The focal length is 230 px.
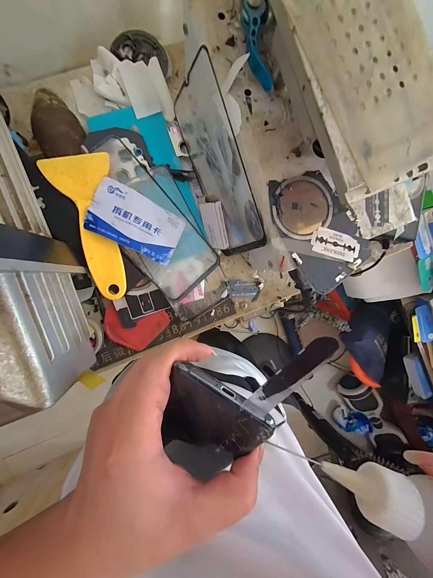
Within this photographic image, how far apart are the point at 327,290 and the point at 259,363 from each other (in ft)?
4.008

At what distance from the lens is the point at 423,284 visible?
0.718 metres

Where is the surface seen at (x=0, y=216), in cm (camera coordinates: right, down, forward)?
(-13.5, -4.5, 14.5)

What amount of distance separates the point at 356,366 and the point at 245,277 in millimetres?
982

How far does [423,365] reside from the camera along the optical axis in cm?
82.0

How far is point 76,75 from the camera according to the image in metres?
0.240

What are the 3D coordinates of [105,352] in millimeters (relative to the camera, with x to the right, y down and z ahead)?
(-124, 71, 260)

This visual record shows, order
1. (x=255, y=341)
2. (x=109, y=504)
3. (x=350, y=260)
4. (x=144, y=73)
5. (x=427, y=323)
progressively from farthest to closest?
(x=255, y=341)
(x=427, y=323)
(x=144, y=73)
(x=350, y=260)
(x=109, y=504)

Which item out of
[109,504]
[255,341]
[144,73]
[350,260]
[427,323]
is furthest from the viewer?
[255,341]

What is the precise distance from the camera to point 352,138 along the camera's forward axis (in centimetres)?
14.4

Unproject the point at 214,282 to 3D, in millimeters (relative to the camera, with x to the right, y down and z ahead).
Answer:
(-2, -7, 268)

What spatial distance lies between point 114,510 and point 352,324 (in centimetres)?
103.0

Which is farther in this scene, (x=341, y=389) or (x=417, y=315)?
(x=341, y=389)

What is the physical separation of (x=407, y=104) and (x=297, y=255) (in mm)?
114

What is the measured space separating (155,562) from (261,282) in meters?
0.231

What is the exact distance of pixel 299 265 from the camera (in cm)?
19.5

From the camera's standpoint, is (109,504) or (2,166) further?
(2,166)

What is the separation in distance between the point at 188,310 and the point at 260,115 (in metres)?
0.196

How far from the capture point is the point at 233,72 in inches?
7.02

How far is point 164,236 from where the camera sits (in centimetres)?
23.0

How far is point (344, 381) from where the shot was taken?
137.9 cm

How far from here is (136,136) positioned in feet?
0.757

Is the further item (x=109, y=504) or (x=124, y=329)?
(x=124, y=329)
